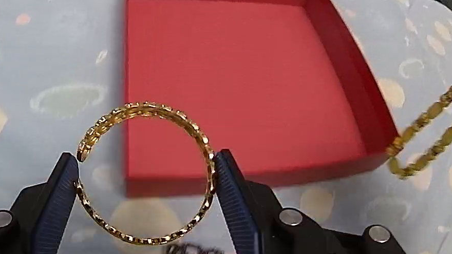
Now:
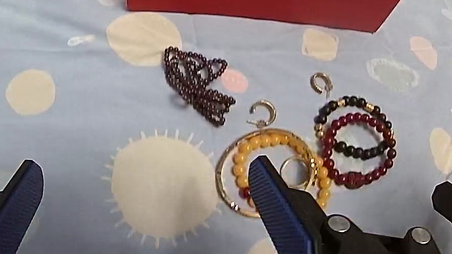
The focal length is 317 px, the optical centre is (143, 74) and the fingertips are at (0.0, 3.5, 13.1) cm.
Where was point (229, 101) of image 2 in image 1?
out of view
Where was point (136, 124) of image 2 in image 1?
out of view
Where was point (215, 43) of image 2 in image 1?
[213, 228]
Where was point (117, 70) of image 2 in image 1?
out of view
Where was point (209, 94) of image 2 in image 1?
out of view
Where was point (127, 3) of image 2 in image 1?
[125, 191]
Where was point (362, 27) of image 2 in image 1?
[360, 172]
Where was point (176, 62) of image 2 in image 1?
out of view
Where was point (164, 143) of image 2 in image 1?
out of view
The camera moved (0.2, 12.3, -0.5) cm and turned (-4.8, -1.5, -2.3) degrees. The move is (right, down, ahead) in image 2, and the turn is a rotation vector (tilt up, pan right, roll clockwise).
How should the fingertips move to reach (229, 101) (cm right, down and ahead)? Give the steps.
Match in image 1: out of view, so can't triangulate
Estimated depth ≈ 18.8 cm
Right of the camera ≈ 5.3 cm
Down from the camera ≈ 1.6 cm
From the fingertips = (right, down, depth) - fingertips = (5.3, 1.6, 18.8) - (0.0, 3.5, 13.1) = (5.3, -1.9, 5.7) cm
Would closing now pinch that exact spot? no
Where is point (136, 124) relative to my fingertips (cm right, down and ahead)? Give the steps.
Match in image 1: out of view, so can't triangulate
Estimated depth ≈ 19.3 cm
Right of the camera = (x - centre x) × depth / focal length = (136 - 143) × 19.3 / 317 = -0.4 cm
Down from the camera = (y - centre y) × depth / focal length = (124 - 74) × 19.3 / 317 = 3.0 cm
From the fingertips = (right, down, depth) - fingertips = (-0.4, 3.0, 19.3) - (0.0, 3.5, 13.1) = (-0.4, -0.5, 6.2) cm
Would closing now pinch that exact spot? no
